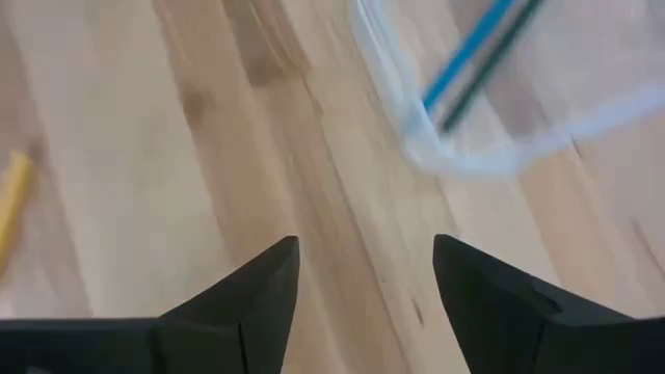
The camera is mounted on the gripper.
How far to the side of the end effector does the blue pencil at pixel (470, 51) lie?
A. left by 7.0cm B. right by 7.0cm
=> B.
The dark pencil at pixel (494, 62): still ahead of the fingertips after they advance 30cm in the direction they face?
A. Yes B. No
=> B.
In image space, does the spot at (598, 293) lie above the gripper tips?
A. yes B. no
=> B.
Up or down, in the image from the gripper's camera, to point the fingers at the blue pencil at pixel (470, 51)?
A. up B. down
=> A.
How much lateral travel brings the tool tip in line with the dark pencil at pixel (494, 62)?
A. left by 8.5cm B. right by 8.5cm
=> B.
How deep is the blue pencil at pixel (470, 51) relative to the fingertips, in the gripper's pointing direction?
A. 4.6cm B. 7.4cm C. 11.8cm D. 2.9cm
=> C.
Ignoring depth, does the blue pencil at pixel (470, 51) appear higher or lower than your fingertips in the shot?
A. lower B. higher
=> B.
